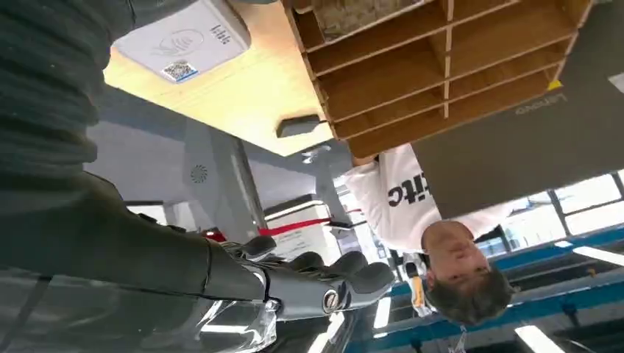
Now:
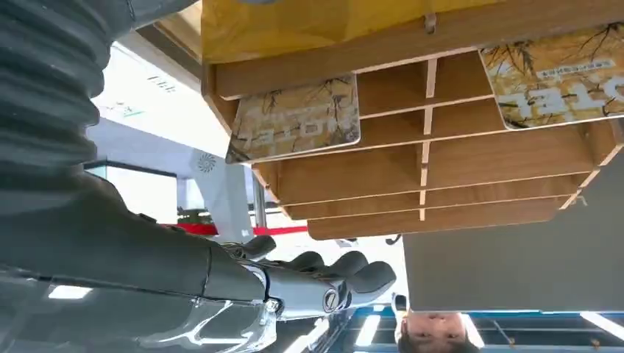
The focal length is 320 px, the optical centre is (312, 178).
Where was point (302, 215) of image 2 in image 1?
[347, 131]
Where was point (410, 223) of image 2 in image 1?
[436, 123]
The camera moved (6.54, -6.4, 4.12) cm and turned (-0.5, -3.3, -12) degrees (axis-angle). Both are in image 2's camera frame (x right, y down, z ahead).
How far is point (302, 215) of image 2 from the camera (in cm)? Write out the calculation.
Match in image 1: (347, 131)
Lens distortion: small
Corrected for the turn = (347, 131) rotated by (0.5, 3.3, 12) degrees = (375, 138)
Disparity in y = 138 - 215 = -77 px
Pixels from centre = 138 - 178 = -40 px
Depth = (focal length * move down - pixels from centre * move ahead) / disparity = (320 * (-6.4) - (-40) * 4.12) / (-77) = (-2048 - (-164.8)) / (-77) = -1883.2 / (-77) = 24.5 cm
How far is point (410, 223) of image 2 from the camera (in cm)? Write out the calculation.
Match in image 1: (436, 123)
Lens distortion: small
Corrected for the turn = (436, 123) rotated by (0.5, 3.3, 12) degrees = (467, 148)
Disparity in y = 148 - 223 = -75 px
Pixels from centre = 148 - 178 = -30 px
Depth = (focal length * move down - pixels from centre * move ahead) / disparity = (320 * (-6.4) - (-30) * 4.12) / (-75) = (-2048 - (-123.6)) / (-75) = -1924.4 / (-75) = 25.7 cm
